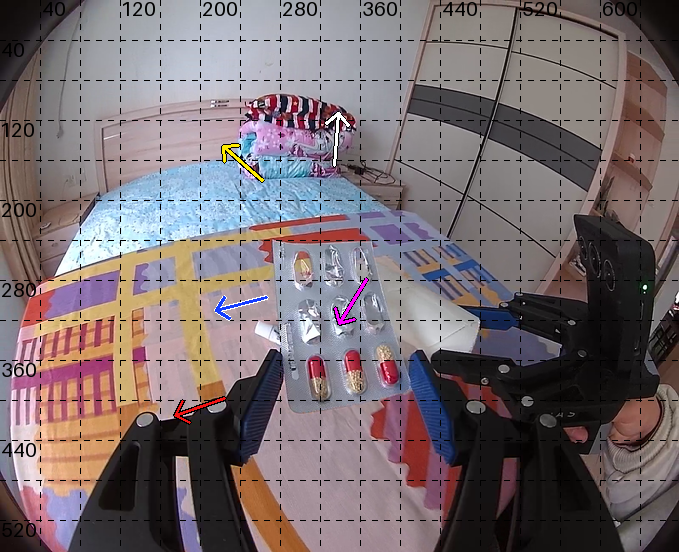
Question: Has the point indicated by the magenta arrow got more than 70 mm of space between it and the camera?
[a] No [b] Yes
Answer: [b] Yes

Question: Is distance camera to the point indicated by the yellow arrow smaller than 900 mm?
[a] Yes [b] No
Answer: [b] No

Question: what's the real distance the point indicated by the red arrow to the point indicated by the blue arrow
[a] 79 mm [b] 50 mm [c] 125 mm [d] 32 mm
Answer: [c] 125 mm

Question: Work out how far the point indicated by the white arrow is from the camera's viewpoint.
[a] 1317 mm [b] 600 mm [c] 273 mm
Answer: [a] 1317 mm

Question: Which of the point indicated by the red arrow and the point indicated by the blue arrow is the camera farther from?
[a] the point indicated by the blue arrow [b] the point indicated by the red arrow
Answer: [a] the point indicated by the blue arrow

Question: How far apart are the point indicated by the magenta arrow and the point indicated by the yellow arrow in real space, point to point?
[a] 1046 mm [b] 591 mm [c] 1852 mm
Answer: [c] 1852 mm

